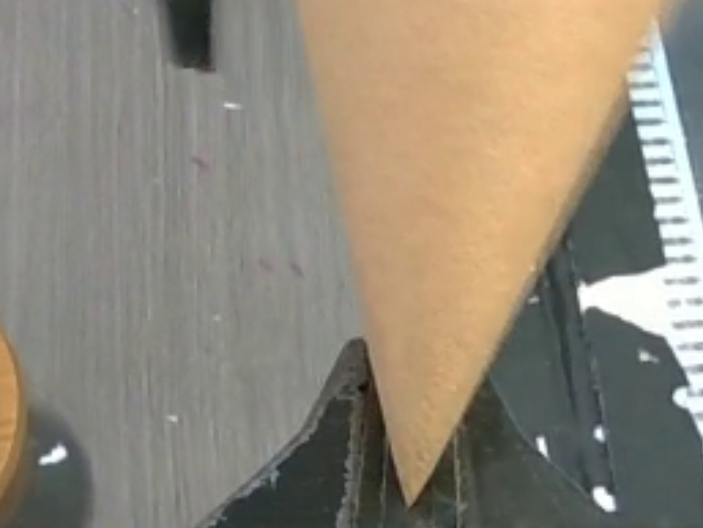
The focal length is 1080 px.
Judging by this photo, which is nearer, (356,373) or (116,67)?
(356,373)

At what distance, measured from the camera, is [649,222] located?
20.43 inches

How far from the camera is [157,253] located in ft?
1.674

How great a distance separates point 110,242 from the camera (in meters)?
0.512

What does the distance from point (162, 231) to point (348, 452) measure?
0.423 meters

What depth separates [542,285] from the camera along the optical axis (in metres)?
0.508

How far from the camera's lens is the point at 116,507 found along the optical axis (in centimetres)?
46.7

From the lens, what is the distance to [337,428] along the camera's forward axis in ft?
0.358

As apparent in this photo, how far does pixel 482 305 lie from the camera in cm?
10.5

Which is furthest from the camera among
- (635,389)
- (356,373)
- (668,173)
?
(668,173)

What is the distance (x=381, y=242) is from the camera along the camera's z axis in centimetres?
10.6

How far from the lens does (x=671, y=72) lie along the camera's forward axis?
0.552 meters

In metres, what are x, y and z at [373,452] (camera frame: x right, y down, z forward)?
(0.002, 0.018, 0.104)

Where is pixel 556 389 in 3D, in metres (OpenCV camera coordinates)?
(0.095, 0.057, 0.489)

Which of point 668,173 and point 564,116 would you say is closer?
point 564,116

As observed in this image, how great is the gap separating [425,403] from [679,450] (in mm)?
404

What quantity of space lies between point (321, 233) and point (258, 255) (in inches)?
1.24

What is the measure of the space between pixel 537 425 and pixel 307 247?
13.5 centimetres

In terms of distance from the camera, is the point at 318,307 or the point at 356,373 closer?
the point at 356,373

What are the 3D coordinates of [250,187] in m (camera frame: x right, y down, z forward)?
(-0.048, -0.037, 0.523)

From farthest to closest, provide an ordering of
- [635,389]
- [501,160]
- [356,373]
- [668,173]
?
[668,173], [635,389], [356,373], [501,160]

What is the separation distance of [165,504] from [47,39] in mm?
243

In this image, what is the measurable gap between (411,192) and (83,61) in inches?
18.69
